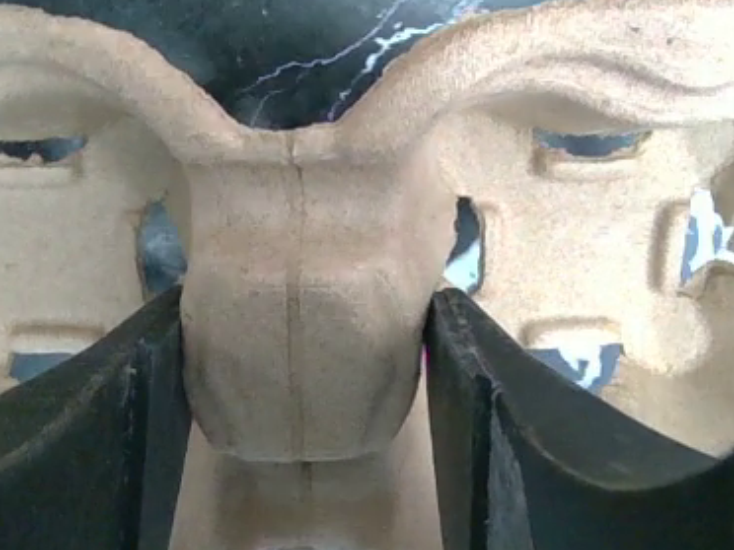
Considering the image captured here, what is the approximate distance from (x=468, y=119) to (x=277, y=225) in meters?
0.039

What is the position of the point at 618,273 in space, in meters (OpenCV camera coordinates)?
(0.046, -0.001, 0.159)

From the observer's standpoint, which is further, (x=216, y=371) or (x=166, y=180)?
(x=166, y=180)

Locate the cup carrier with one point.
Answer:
(620,137)

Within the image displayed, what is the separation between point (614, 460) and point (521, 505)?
1.2cm

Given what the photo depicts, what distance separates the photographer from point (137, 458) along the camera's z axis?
0.328 feet

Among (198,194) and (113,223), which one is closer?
(198,194)

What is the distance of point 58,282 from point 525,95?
97 mm

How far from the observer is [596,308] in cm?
16.2

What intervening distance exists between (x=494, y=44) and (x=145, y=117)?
0.046m

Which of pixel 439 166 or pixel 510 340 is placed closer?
pixel 510 340

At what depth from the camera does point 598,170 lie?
0.489ft

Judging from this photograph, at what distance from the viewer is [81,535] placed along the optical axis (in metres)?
0.080

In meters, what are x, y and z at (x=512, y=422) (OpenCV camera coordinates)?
(0.014, 0.014, 0.086)

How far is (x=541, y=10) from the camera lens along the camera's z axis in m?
0.108

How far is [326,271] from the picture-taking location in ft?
0.384

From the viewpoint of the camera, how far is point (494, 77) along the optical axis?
4.35 inches

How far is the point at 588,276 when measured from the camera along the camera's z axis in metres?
0.159
